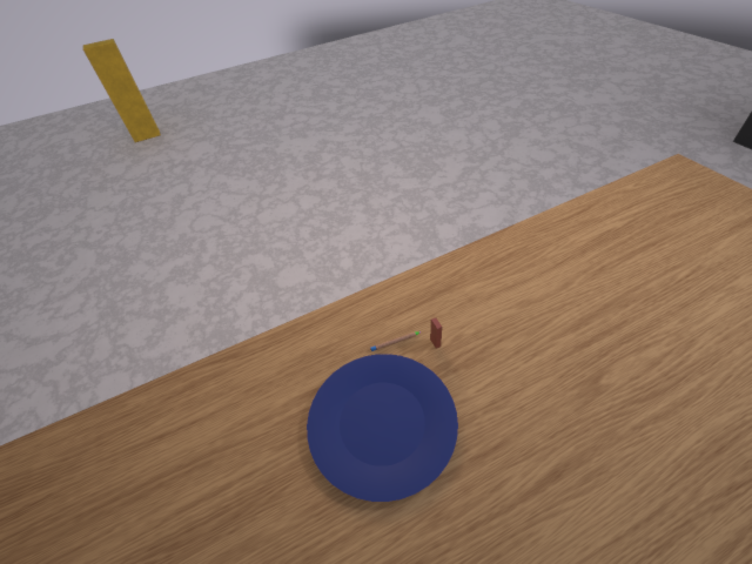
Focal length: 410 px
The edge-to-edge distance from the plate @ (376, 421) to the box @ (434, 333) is 0.048 m.
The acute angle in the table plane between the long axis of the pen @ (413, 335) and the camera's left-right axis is 20 degrees.
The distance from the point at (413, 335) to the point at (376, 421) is 0.176 m.
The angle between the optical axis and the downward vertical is 42 degrees.
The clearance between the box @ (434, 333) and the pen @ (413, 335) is 0.022 m.
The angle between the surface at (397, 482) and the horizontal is 9 degrees.
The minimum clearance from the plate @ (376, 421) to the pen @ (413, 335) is 0.017 m.
